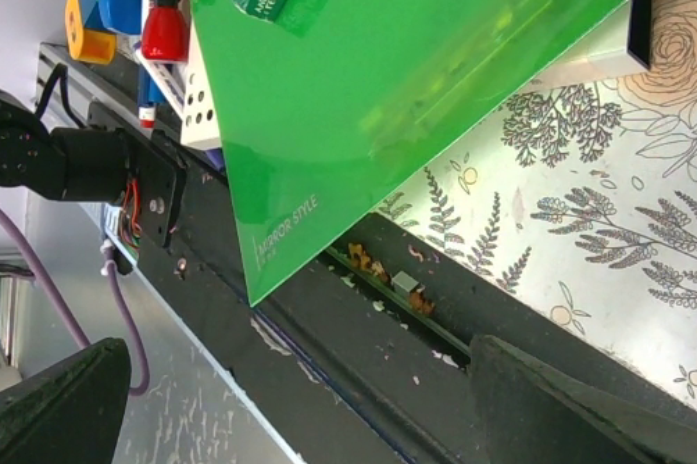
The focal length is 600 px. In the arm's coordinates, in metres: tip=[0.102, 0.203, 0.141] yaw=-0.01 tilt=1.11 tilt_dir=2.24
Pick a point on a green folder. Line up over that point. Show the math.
Green folder: pixel (424, 22)
Where the gripper would land: (578, 300)
Gap right in the image ≈ -0.061 m
Gap up in the image ≈ 0.115 m
Image right, in the arm's axes = (cos(yaw), sin(yaw)) = (cos(-0.01), sin(-0.01)) = (1.000, -0.010)
Image up, in the arm's axes = (-sin(yaw), cos(yaw)) = (0.010, 1.000)
Move = gap right × image right + gap up × image up = -0.061 × (1.000, -0.010) + 0.115 × (0.010, 1.000) = (-0.060, 0.116) m
Target = tip + move = (0.102, 0.203) + (-0.060, 0.116) = (0.042, 0.319) m
Length of the move = √((-0.060)² + 0.116²) = 0.131 m
Lined up already (within 0.02 m)? 0.131 ≥ 0.02, so no
